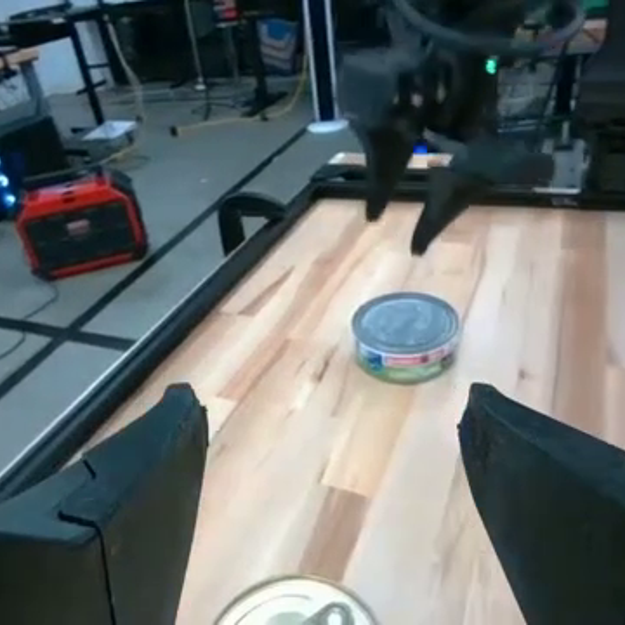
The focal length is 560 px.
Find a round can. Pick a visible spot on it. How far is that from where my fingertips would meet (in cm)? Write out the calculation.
Where the fingertips would meet: pixel (331, 416), depth ≈ 11.0 cm
Round can: pixel (407, 322), depth ≈ 47.3 cm
Ahead = object depth − fingertip depth = 47.3 − 11.0 = 36.3 cm
Right of the fingertips ≈ 9.7 cm
Down from the fingertips ≈ -1.6 cm
Straight-line distance = √(ahead² + right² + down²) = √(36.3² + 9.7² + (-1.6)²) = 37.6 cm
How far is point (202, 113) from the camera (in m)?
4.947
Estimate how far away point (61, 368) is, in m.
2.053
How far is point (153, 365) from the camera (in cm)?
50.9
